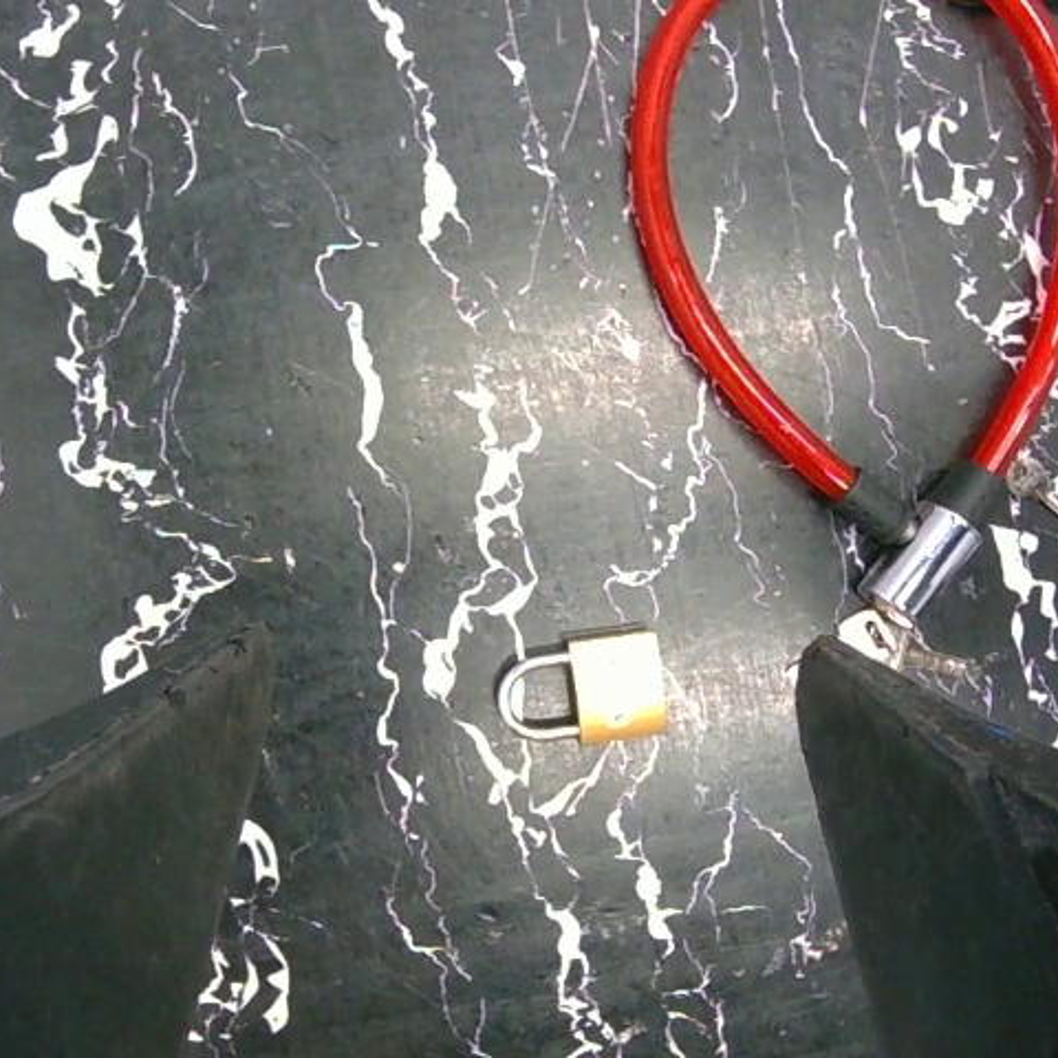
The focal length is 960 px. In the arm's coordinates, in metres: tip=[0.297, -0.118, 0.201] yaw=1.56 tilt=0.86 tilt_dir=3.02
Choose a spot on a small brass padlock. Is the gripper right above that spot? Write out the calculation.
Small brass padlock: at (611, 660)
Going straight down, the gripper lands at: (469, 578)
Gap right in the picture ≈ 0.048 m
Gap up in the picture ≈ -0.027 m
Picture right, in the arm's axes = (cos(yaw), sin(yaw)) = (cos(1.56), sin(1.56)) = (0.011, 1.000)
Picture up, in the arm's axes = (-sin(yaw), cos(yaw)) = (-1.000, 0.011)
Move = gap right · picture right + gap up · picture up = 0.048 · (0.011, 1.000) + (-0.027) · (-1.000, 0.011) = (0.028, 0.048) m
New position = tip + move = (0.297, -0.118) + (0.028, 0.048) = (0.325, -0.070) m
Length of the move = √(0.028² + 0.048²) = 0.056 m
Lined up (within 0.02 m)? 0.056 ≥ 0.02, so no
